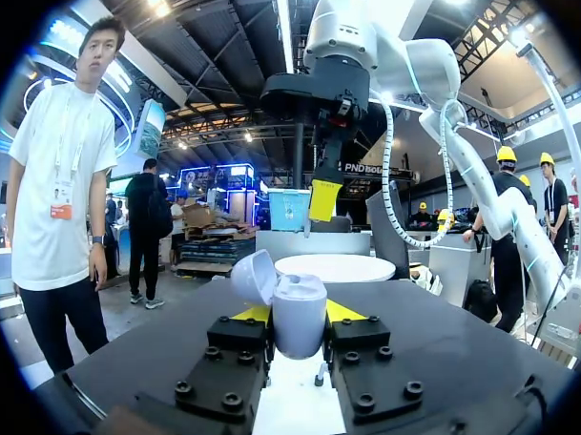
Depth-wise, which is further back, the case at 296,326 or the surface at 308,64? surface at 308,64
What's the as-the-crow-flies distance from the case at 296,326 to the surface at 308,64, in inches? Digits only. 10.5
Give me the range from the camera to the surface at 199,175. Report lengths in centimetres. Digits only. 574.1
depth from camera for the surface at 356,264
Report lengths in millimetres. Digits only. 992
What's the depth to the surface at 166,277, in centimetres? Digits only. 274.3
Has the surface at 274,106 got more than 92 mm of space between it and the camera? Yes
